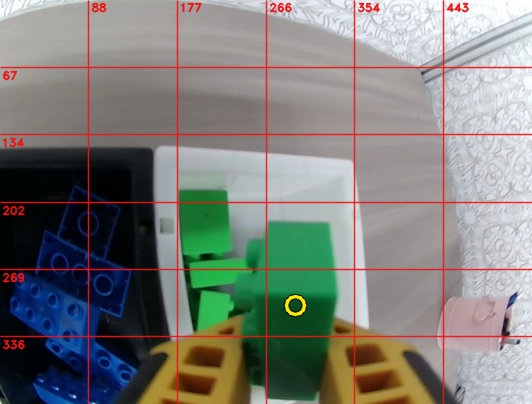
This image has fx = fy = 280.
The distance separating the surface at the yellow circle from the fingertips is 0.04 m.
